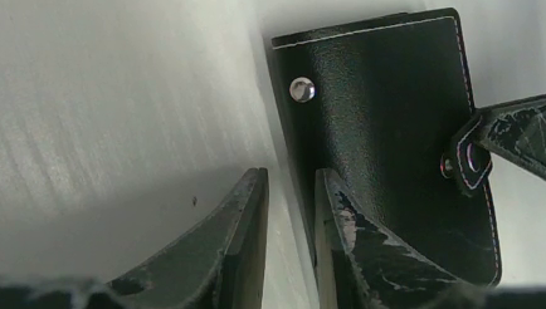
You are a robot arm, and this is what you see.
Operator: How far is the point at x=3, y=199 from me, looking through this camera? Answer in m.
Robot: 0.11 metres.
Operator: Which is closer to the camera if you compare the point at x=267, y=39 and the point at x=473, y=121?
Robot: The point at x=267, y=39.
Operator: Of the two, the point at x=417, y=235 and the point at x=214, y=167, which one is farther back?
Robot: The point at x=417, y=235.
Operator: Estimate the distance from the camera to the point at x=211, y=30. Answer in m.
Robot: 0.14 metres.
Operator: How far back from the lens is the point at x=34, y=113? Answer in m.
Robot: 0.12 metres.
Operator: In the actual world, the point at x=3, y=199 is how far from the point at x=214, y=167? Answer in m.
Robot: 0.05 metres.
